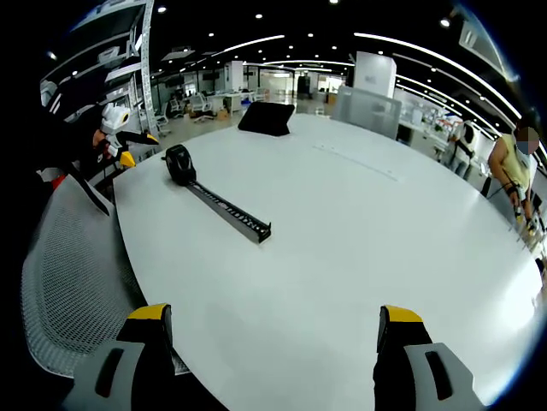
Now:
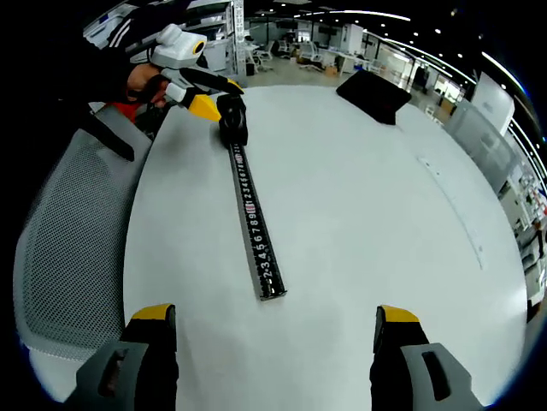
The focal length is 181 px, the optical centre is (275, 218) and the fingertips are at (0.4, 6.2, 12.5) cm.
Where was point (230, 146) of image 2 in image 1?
[187, 183]
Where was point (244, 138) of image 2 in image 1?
[194, 175]
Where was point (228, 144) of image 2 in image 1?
[184, 182]
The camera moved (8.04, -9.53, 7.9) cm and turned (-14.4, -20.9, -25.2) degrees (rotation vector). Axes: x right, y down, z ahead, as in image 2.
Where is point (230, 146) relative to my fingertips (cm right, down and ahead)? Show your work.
Match in image 1: (187, 183)
Lens distortion: too large to triangulate
Depth ≈ 28.0 cm
Right of the camera ≈ -7.6 cm
Down from the camera ≈ -12.0 cm
From the fingertips = (right, down, depth) − fingertips = (-7.6, -12.0, 28.0) − (0.4, 6.2, 12.5) = (-8.0, -18.2, 15.5) cm
Is that point where the fingertips would close? no
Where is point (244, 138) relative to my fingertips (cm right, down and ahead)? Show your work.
Match in image 1: (194, 175)
Lens distortion: too large to triangulate
Depth ≈ 27.9 cm
Right of the camera ≈ -5.1 cm
Down from the camera ≈ -13.4 cm
From the fingertips = (right, down, depth) − fingertips = (-5.1, -13.4, 27.9) − (0.4, 6.2, 12.5) = (-5.5, -19.6, 15.4) cm
Is that point where the fingertips would close? no
